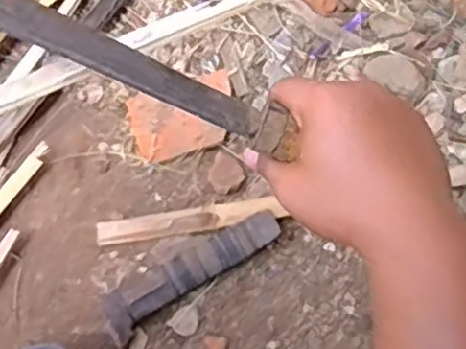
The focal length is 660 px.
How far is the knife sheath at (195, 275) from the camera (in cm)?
83.2
